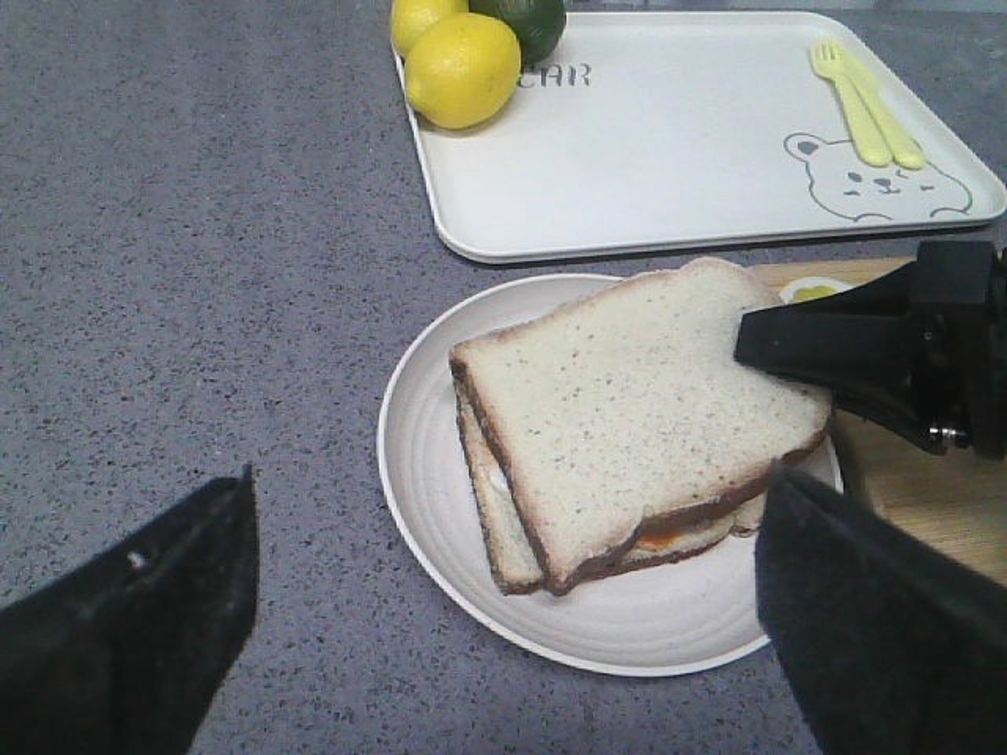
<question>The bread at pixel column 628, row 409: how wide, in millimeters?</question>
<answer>130 mm</answer>
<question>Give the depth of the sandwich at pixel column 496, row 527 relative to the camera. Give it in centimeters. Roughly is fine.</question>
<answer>31 cm</answer>
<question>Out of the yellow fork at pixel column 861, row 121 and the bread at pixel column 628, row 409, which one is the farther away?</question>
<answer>the yellow fork</answer>
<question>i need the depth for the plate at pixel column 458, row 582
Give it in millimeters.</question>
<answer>293 mm</answer>
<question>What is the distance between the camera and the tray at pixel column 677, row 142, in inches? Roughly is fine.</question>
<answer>21 in</answer>
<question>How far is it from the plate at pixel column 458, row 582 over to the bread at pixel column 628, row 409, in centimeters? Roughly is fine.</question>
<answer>9 cm</answer>
